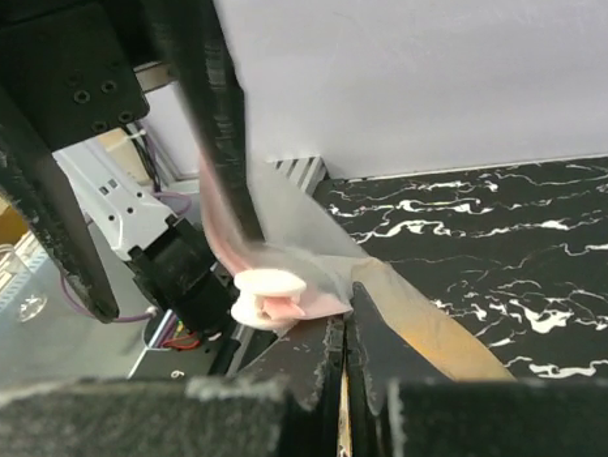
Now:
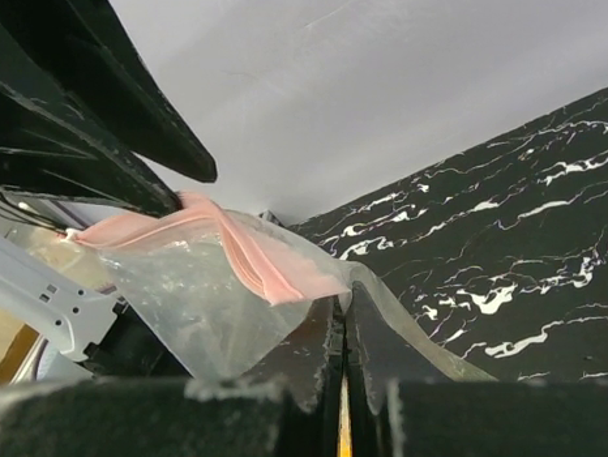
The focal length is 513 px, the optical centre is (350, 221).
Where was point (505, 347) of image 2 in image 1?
[550, 370]
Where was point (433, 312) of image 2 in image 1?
[482, 313]
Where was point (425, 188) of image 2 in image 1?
[494, 187]
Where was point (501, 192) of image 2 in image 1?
[573, 217]
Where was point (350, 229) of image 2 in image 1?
[406, 203]
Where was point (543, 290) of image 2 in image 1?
[599, 326]
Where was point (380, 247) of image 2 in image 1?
[436, 231]
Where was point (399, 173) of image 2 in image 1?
[469, 163]
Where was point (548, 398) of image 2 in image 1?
on the gripper
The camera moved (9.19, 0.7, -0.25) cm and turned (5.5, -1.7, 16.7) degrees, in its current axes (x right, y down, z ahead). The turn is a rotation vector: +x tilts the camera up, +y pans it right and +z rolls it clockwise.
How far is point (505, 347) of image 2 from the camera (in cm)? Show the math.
Same point in image 1: (550, 370)
Lens distortion: small
With the camera's turn undone = (550, 370) rotated by (-5.5, 1.7, -16.7) degrees = (617, 357)
Shift in x = 617 - 505 = 112 px
Pixels from centre = 617 - 350 = 267 px
Depth = (focal length * move right - pixels from centre * move ahead) / shift = (513 * 9.19 - 267 * (-0.25)) / 112 = (4714.47 - (-66.75)) / 112 = 4781.22 / 112 = 42.7 cm
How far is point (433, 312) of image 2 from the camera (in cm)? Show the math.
Same point in image 1: (482, 313)
Lens distortion: small
With the camera's turn undone = (482, 313) rotated by (-5.5, 1.7, -16.7) degrees = (530, 320)
Shift in x = 530 - 433 = 97 px
Pixels from centre = 530 - 350 = 180 px
Depth = (focal length * move right - pixels from centre * move ahead) / shift = (513 * 9.19 - 180 * (-0.25)) / 97 = (4714.47 - (-45)) / 97 = 4759.47 / 97 = 49.1 cm
